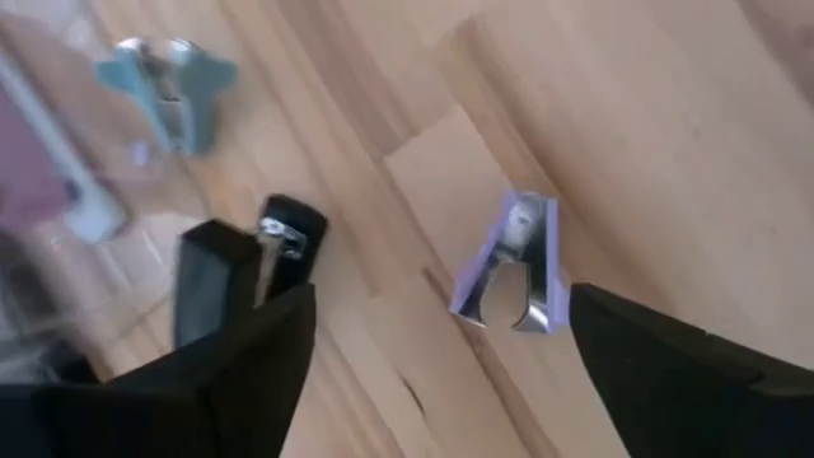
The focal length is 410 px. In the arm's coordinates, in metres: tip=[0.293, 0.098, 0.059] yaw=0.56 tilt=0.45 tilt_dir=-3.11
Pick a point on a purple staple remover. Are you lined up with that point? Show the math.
Purple staple remover: pixel (524, 235)
Spot straight below the gripper: (492, 264)
Error right in the image ≈ 0.012 m
Error up in the image ≈ 0.011 m
Image right, in the arm's axes = (cos(yaw), sin(yaw)) = (cos(0.56), sin(0.56)) = (0.847, 0.531)
Image up, in the arm's axes = (-sin(yaw), cos(yaw)) = (-0.531, 0.847)
Move = error right × image right + error up × image up = 0.012 × (0.847, 0.531) + 0.011 × (-0.531, 0.847) = (0.004, 0.016) m
Goal = tip + move = (0.293, 0.098) + (0.004, 0.016) = (0.297, 0.114) m
Length of the move = √(0.004² + 0.016²) = 0.016 m
Lined up (within 0.02 m)? 0.016 < 0.02, so yes
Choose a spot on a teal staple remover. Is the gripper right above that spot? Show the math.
Teal staple remover: pixel (193, 74)
Spot straight below the gripper: (492, 264)
Error right in the image ≈ -0.135 m
Error up in the image ≈ 0.081 m
Image right, in the arm's axes = (cos(yaw), sin(yaw)) = (cos(0.56), sin(0.56)) = (0.847, 0.531)
Image up, in the arm's axes = (-sin(yaw), cos(yaw)) = (-0.531, 0.847)
Move = error right × image right + error up × image up = -0.135 × (0.847, 0.531) + 0.081 × (-0.531, 0.847) = (-0.157, -0.003) m
Goal = tip + move = (0.293, 0.098) + (-0.157, -0.003) = (0.136, 0.095) m
Length of the move = √((-0.157)² + (-0.003)²) = 0.157 m
Lined up (within 0.02 m)? 0.157 ≥ 0.02, so no
